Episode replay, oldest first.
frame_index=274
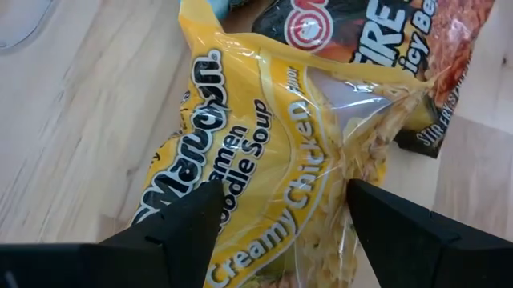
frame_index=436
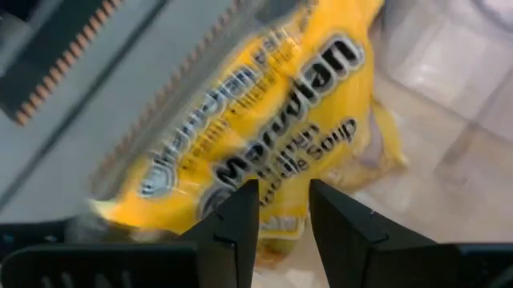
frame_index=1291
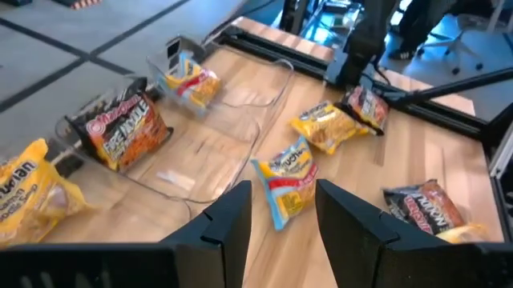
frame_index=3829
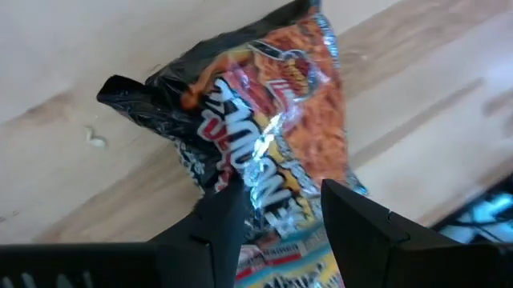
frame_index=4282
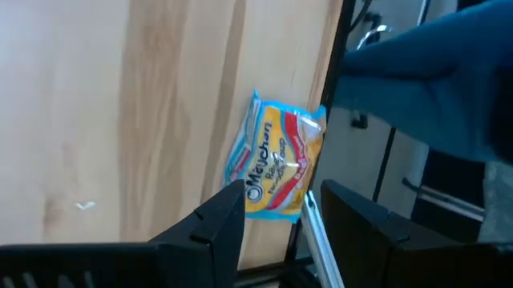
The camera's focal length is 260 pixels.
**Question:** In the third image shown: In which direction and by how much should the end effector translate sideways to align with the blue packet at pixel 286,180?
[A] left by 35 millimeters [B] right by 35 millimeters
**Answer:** [B] right by 35 millimeters

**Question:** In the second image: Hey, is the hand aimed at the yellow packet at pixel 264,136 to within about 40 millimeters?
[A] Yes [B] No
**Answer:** [A] Yes

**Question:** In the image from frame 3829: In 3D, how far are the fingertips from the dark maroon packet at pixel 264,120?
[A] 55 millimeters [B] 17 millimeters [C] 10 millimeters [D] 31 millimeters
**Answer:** [D] 31 millimeters

